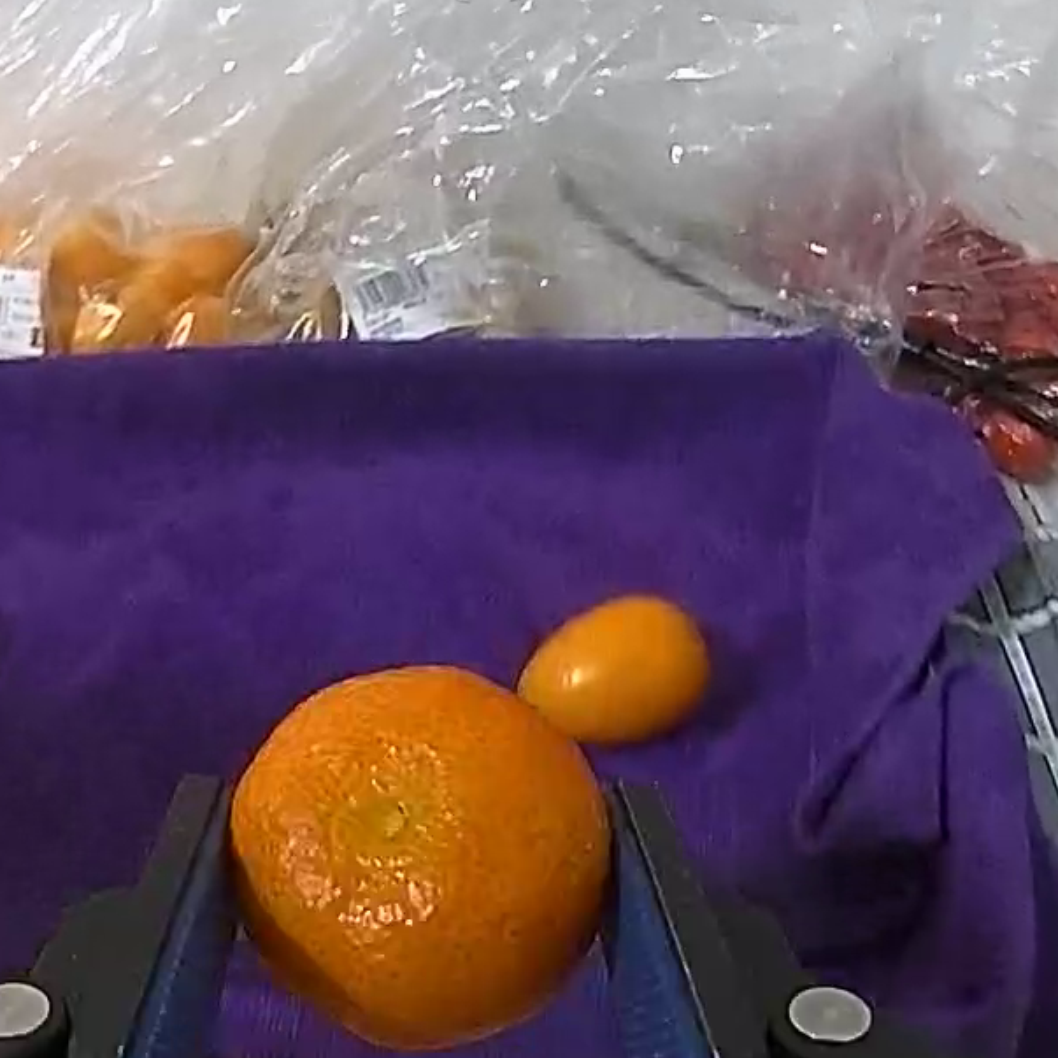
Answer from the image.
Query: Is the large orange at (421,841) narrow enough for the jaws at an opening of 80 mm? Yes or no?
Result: yes
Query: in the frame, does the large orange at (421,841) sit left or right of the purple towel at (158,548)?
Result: right
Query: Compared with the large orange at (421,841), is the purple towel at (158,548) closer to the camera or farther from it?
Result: farther
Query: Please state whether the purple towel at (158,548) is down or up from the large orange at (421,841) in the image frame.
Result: up
